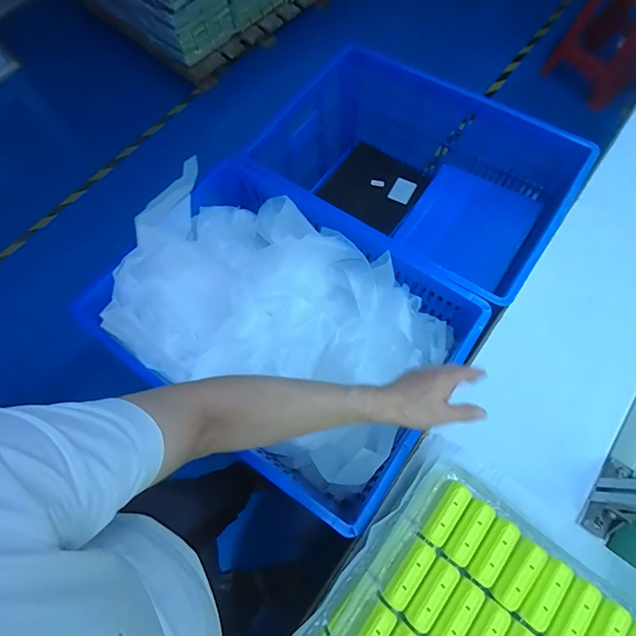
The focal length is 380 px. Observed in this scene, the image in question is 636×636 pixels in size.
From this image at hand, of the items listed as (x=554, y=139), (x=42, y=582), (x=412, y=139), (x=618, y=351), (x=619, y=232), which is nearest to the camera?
(x=42, y=582)

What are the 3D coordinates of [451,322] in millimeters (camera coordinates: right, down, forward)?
(279, 9, 799)

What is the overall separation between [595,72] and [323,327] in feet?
6.971

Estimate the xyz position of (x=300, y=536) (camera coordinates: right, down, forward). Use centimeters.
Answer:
(-5.6, 71.5, 125.2)

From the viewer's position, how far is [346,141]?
1.197 metres

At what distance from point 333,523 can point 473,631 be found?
8.69 inches

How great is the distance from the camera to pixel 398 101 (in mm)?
1052

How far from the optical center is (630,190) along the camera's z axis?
803 mm

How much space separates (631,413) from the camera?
63.6 cm

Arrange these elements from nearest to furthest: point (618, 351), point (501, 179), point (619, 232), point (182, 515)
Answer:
1. point (182, 515)
2. point (618, 351)
3. point (619, 232)
4. point (501, 179)

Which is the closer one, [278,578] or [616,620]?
[616,620]

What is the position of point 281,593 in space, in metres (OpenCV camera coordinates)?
(-0.110, 0.839, 1.165)

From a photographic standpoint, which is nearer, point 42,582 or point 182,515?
point 42,582

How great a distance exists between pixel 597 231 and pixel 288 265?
630 mm

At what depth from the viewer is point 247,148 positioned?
2.844ft

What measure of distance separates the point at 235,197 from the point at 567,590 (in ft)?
2.882

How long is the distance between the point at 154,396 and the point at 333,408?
19.0 centimetres

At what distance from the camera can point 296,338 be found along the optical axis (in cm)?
78.4

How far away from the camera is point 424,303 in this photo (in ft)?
2.622

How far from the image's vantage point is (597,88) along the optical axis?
1.878m

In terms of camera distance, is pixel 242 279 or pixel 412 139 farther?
pixel 412 139

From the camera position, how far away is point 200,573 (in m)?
0.476

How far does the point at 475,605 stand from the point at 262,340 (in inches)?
20.57
